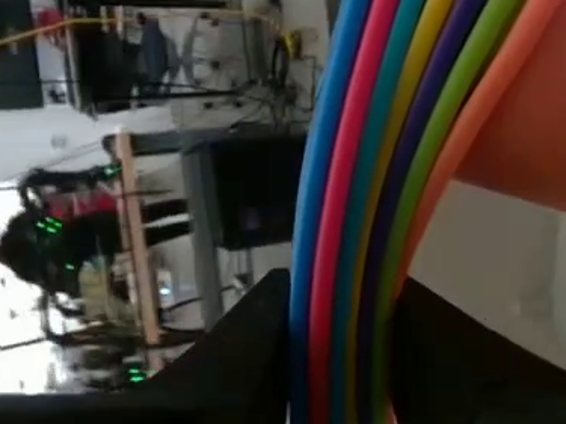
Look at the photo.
[INFO] camera range to the surface at (204, 150) (mm): 2055
[INFO] lens-to-surface at (340, 298) distance (mm): 79
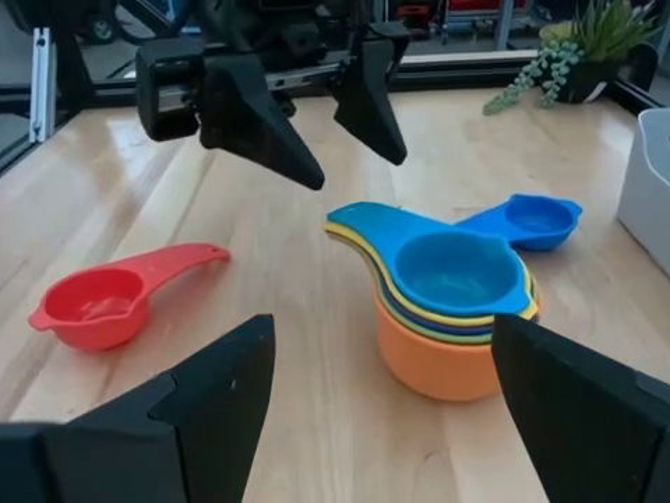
[INFO] camera range to the surface at (641, 411) (mm): 60
[INFO] lens-to-surface at (556, 87) distance (mm): 538
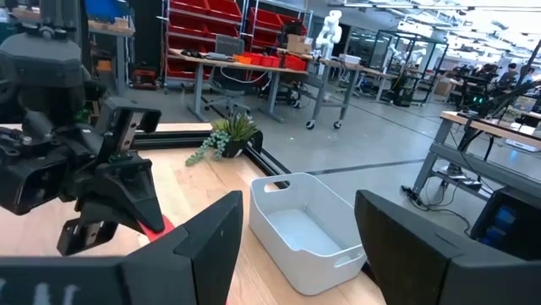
[INFO] camera range to the surface at (446, 161) (mm): 2594
[INFO] lens-to-surface at (61, 76) distance (mm): 258
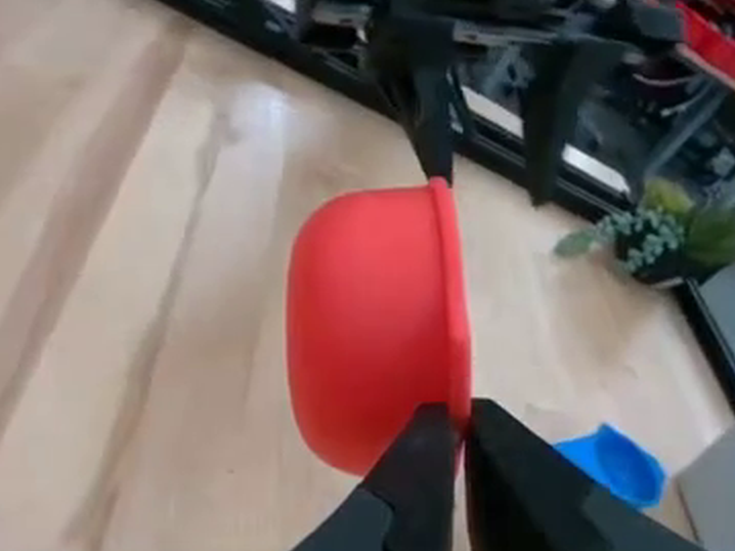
[INFO] camera range to the surface at (598, 353) (mm): 527
[INFO] lens-to-surface at (561, 181) distance (mm): 698
